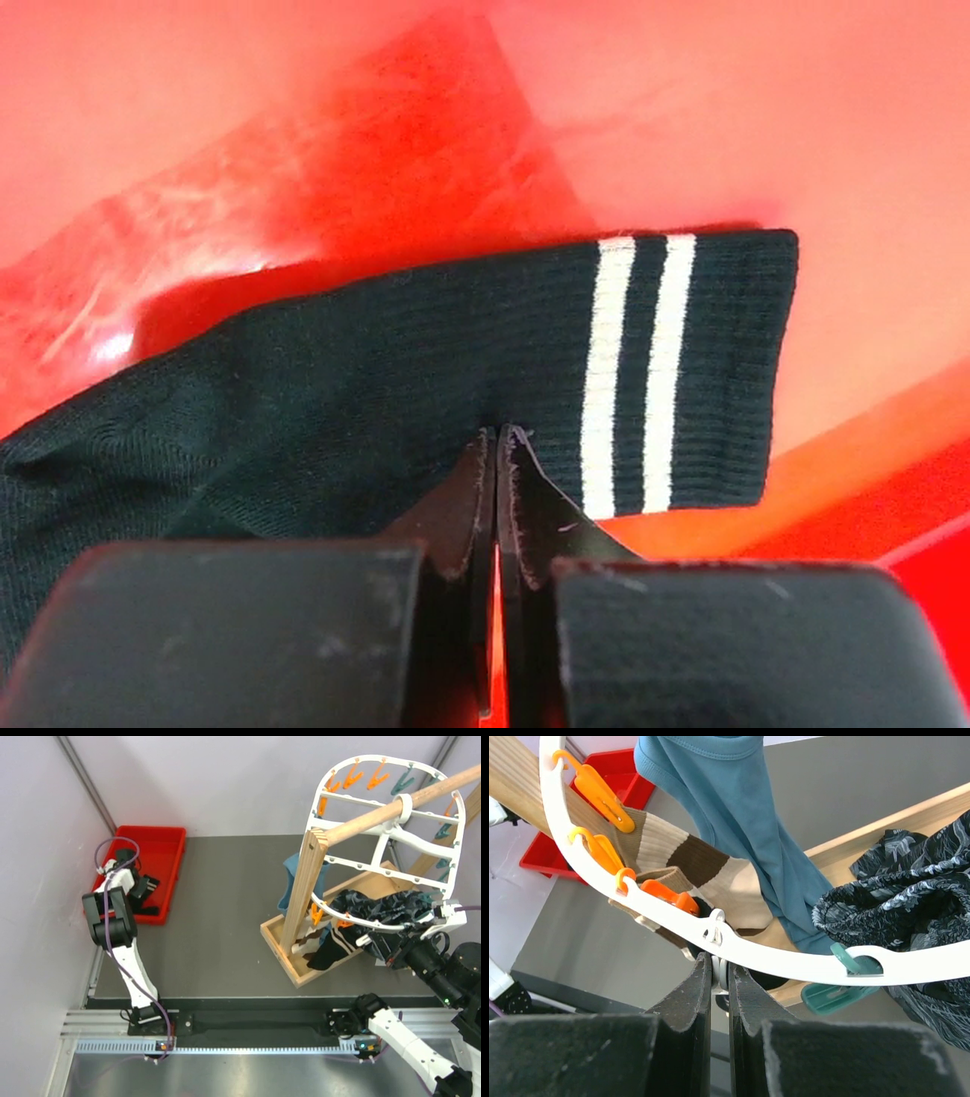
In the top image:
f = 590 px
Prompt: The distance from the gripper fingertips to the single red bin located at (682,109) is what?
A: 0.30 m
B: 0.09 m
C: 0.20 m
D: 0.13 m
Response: B: 0.09 m

